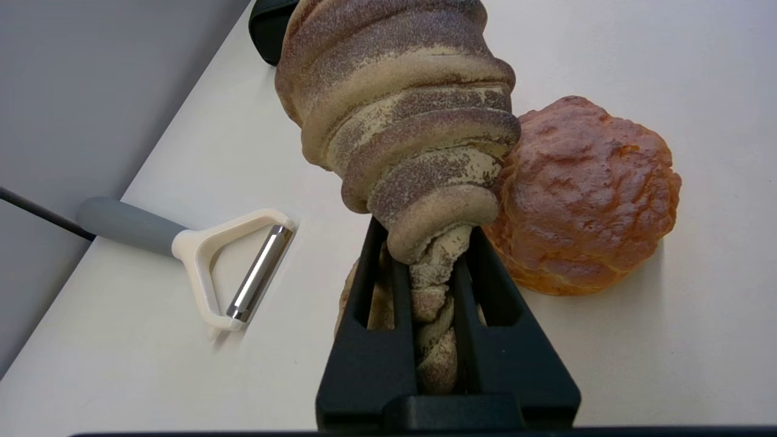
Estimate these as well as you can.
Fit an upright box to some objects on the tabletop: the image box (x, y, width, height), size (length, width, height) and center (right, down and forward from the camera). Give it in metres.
1. white and gray peeler: [77, 197, 218, 139]; [0.145, 0.066, 0.019]; [-0.128, 0.022, 0.222] m

